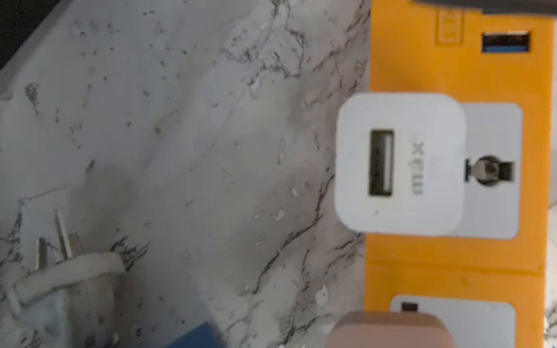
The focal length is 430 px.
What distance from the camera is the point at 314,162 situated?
6.20 inches

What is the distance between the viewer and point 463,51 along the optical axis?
0.107 m

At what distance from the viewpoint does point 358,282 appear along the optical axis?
0.500ft

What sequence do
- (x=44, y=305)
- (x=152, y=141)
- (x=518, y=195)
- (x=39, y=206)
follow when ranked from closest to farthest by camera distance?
(x=518, y=195) < (x=44, y=305) < (x=152, y=141) < (x=39, y=206)

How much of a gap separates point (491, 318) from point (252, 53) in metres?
0.118

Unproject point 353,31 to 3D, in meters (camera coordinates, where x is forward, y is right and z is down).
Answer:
(0.151, 0.027, -0.047)

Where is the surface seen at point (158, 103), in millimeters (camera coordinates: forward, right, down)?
(181, -43, -25)

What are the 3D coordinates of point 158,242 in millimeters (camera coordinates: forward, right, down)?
(183, -44, 25)

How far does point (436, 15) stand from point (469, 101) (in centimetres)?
2.4

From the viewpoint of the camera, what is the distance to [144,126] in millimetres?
184

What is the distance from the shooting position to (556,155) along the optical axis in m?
0.125

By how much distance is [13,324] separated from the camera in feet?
0.687

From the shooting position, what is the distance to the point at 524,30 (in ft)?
0.331

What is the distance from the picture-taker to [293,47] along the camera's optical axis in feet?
0.525

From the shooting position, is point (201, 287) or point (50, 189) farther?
point (50, 189)

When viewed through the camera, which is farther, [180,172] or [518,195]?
[180,172]

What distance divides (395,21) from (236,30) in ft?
0.235

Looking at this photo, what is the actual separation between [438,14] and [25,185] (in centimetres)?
17.7

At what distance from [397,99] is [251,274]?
4.18 inches

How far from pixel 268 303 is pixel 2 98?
0.448ft

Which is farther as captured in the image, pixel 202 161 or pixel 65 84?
pixel 65 84

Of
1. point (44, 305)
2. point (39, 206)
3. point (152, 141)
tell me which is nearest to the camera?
point (44, 305)

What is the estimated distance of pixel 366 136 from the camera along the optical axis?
8.1 cm
